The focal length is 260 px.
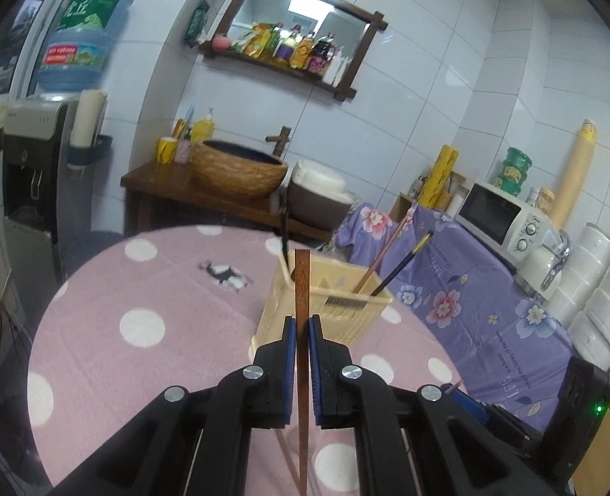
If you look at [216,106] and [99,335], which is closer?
[99,335]

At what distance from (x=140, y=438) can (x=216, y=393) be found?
2.8cm

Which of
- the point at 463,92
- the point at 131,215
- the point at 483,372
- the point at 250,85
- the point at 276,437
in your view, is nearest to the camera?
the point at 276,437

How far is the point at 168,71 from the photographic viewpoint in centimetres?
68.8

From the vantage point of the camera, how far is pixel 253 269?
0.522m

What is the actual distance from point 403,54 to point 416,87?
20.3cm

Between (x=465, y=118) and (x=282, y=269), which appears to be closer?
(x=282, y=269)

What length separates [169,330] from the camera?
0.306m

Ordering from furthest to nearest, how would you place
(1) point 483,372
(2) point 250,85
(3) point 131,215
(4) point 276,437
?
(2) point 250,85
(3) point 131,215
(1) point 483,372
(4) point 276,437

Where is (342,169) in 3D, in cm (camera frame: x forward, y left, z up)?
(127.7, -19.2, 40.9)

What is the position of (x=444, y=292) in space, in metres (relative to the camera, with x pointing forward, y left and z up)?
(0.877, -0.543, -0.167)

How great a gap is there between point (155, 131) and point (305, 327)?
1.073 metres

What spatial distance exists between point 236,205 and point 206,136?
48.4cm

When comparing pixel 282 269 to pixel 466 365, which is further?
pixel 466 365

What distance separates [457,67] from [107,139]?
176.2cm

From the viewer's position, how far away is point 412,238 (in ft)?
3.711

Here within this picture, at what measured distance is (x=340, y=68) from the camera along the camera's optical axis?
0.964 metres

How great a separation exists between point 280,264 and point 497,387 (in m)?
0.755

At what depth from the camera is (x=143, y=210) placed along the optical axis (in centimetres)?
76.5

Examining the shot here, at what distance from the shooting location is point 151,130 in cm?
79.5

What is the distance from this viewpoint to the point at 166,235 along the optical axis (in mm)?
498

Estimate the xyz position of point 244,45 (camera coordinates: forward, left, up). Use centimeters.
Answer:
(82.2, 25.7, 87.8)

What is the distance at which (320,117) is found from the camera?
1.128 m
